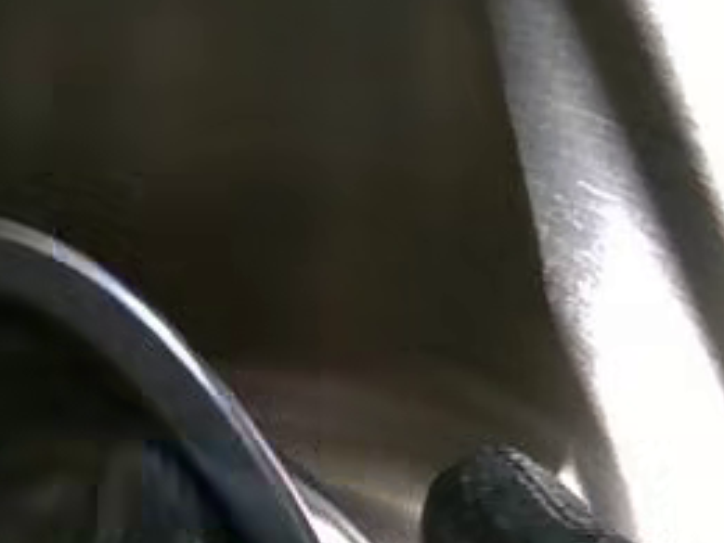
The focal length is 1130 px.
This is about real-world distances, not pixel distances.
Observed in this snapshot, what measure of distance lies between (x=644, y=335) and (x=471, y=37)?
9.1 cm

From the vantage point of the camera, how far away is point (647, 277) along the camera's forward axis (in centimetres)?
30.5

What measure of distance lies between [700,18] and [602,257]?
2.75 inches

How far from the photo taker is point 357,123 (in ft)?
1.08

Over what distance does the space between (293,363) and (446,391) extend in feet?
0.17

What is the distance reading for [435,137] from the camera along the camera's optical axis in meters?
0.33

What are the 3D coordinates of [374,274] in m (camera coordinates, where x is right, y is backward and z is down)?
(0.003, -0.357, 0.001)

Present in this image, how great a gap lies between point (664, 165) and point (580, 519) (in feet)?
0.71

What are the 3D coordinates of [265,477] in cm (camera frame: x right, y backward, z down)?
(-0.8, -9.0, 1.7)

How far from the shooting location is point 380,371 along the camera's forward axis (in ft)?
1.23

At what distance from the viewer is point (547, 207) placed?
1.049ft

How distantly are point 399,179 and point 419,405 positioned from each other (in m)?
0.08

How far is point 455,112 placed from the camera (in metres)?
0.32

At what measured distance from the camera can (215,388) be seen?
0.10m

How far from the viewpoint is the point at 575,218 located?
0.32 meters

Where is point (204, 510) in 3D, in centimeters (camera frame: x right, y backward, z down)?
(-1.2, -8.5, 1.8)

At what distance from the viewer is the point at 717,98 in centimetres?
27.2
